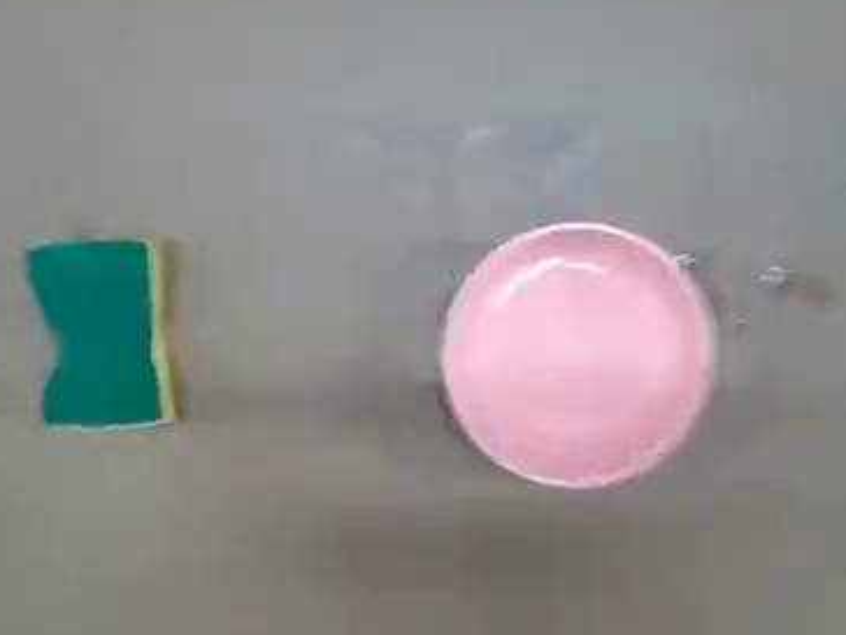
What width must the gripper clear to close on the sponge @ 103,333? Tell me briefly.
Something like 0.063 m.
